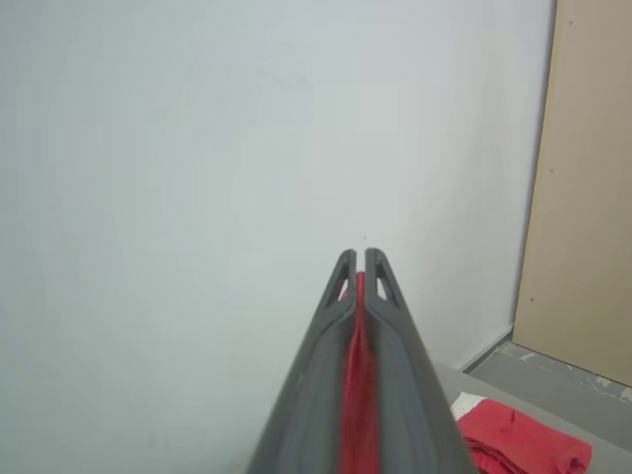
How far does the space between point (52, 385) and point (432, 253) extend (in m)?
0.743

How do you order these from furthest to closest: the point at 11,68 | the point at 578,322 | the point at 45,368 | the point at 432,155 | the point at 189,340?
1. the point at 578,322
2. the point at 432,155
3. the point at 189,340
4. the point at 45,368
5. the point at 11,68

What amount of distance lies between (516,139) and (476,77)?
0.307 m

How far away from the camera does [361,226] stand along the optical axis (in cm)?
63.1

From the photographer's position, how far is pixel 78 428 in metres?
0.406

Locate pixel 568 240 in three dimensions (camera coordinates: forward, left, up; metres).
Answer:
(1.000, -0.889, -0.010)

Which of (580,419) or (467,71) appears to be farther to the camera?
(580,419)

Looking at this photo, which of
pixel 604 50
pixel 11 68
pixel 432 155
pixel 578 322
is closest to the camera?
pixel 11 68

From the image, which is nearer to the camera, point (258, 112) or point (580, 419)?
point (258, 112)

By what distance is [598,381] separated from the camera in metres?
1.025

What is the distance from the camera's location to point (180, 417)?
0.482m

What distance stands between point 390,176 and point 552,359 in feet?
3.657

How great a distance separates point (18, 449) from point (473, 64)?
106.8cm

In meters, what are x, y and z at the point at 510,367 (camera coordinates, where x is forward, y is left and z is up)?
(1.093, -0.740, -0.496)

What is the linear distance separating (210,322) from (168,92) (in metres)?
0.314

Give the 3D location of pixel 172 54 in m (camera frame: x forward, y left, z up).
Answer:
(0.401, 0.170, 0.219)

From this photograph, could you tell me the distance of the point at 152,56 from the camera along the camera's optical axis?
1.281 feet

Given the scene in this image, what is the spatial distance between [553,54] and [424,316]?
0.965 metres

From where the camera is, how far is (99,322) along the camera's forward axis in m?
0.406

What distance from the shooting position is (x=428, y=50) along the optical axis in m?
0.652

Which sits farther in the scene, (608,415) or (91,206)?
(608,415)

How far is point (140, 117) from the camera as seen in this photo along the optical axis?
0.396 m

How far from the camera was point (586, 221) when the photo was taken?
0.954m
